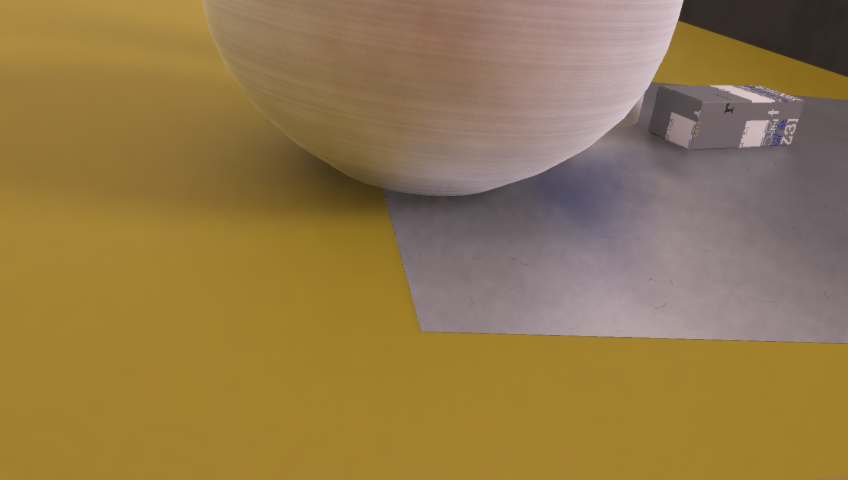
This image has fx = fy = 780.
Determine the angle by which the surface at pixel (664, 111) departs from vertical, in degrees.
0 degrees
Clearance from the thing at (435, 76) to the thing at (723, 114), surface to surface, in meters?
0.064 metres
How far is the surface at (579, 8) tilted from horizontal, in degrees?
89 degrees
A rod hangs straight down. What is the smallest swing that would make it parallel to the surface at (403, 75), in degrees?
14 degrees
